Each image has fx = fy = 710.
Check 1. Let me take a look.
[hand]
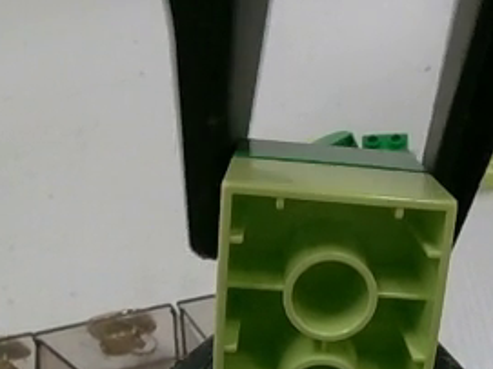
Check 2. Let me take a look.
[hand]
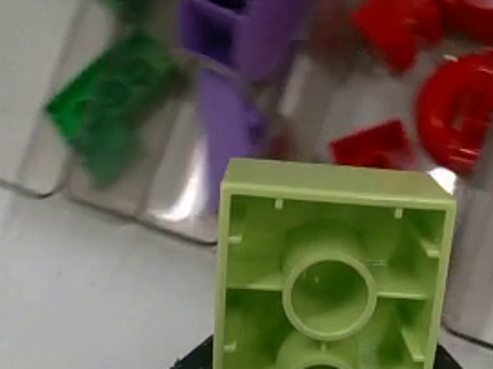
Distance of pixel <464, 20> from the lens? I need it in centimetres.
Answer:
28.9
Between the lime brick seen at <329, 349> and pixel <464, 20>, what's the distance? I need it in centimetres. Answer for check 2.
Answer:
22.0
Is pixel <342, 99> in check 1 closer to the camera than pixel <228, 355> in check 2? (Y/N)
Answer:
N
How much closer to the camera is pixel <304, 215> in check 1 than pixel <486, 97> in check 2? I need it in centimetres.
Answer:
18.4
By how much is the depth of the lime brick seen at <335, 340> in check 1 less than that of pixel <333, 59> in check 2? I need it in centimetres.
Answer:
21.1
